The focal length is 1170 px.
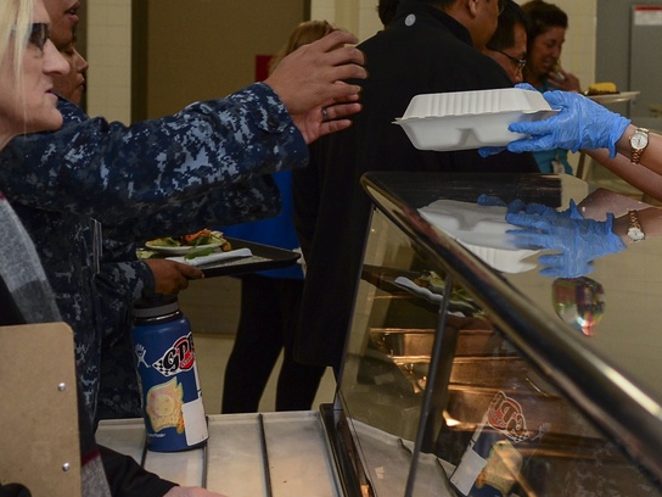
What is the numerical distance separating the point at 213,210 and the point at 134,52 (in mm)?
5279

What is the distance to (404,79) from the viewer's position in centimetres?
292

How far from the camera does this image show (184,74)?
24.0 ft

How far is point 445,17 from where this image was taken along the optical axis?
3.05 meters

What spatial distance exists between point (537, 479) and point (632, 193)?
122 inches

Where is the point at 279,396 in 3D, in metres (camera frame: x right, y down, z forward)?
(-0.16, 0.46, 3.67)

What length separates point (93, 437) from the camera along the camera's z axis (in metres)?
1.50

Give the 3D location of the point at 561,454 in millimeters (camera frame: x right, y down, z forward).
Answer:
(250, 225, 1255)

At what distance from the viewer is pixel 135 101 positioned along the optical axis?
23.6ft

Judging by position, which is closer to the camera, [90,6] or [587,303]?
[587,303]

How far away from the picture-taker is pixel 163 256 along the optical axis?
351 cm

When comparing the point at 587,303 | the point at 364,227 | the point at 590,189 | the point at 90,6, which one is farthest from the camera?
the point at 90,6

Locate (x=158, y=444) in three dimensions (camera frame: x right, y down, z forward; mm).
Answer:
(-273, 311, 1891)

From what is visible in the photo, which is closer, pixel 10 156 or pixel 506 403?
pixel 506 403

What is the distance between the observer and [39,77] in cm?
145

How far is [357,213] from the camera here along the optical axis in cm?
294

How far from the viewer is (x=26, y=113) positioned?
1.43 meters

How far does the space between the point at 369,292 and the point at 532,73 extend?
322cm

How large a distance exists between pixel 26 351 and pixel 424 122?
2.66 feet

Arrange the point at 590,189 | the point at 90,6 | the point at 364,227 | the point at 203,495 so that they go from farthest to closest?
the point at 90,6 → the point at 364,227 → the point at 590,189 → the point at 203,495

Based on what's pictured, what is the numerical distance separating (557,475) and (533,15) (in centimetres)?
399

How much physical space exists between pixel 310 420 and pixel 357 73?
2.07 feet

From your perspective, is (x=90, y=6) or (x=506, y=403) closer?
(x=506, y=403)
